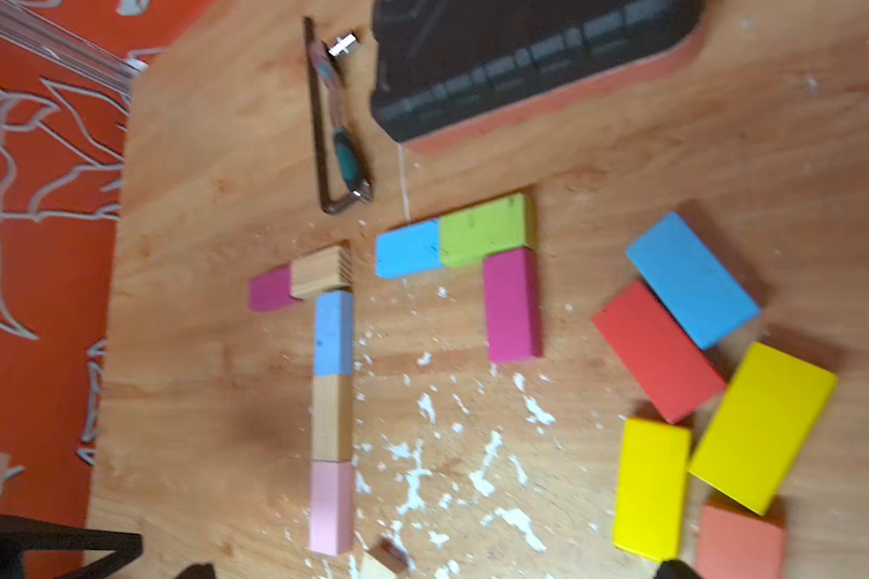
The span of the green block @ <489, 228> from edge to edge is 0.032 m.
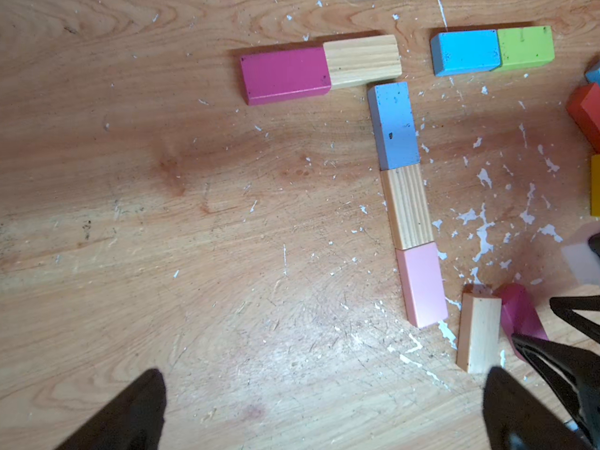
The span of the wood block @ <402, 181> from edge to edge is 0.032 m.
